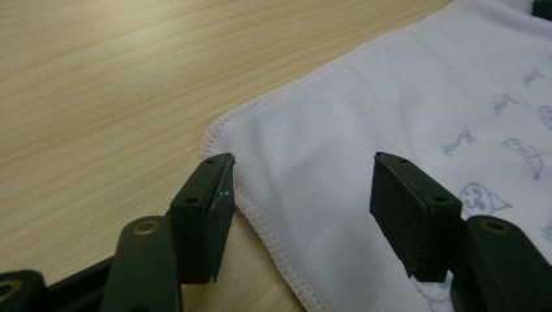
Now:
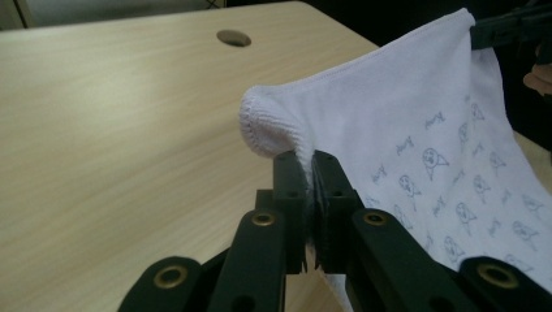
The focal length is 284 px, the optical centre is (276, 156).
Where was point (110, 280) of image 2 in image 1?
[93, 162]
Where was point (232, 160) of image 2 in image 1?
[273, 29]
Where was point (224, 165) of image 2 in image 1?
[261, 35]
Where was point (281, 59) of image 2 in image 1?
out of view
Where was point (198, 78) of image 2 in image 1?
out of view
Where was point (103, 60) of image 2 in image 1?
out of view
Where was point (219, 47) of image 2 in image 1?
out of view
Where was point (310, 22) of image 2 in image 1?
out of view
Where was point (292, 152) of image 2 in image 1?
moved
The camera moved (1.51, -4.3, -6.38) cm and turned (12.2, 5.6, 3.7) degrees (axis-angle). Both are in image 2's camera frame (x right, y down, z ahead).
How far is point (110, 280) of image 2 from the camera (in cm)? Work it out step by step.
Match in image 1: (93, 162)
Lens distortion: small
Without the rotation = (93, 162) rotated by (-12.2, -5.6, -3.7) degrees = (47, 241)
Disparity in x = 47 - 110 = -63 px
Pixels from centre = 47 - 276 = -229 px
Depth = (focal length * move right - pixels from centre * move ahead) / disparity = (284 * 1.51 - (-229) * (-6.38)) / (-63) = (428.84 - 1461.02) / (-63) = -1032.18 / (-63) = 16.4 cm
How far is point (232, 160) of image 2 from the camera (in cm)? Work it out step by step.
Match in image 1: (273, 29)
Lens distortion: small
Without the rotation = (273, 29) rotated by (-12.2, -5.6, -3.7) degrees = (240, 97)
Disparity in y = 97 - 160 = -63 px
Pixels from centre = 97 - 156 = -59 px
Depth = (focal length * move down - pixels from centre * move ahead) / disparity = (284 * (-4.3) - (-59) * (-6.38)) / (-63) = (-1221.2 - 376.42) / (-63) = -1597.62 / (-63) = 25.4 cm
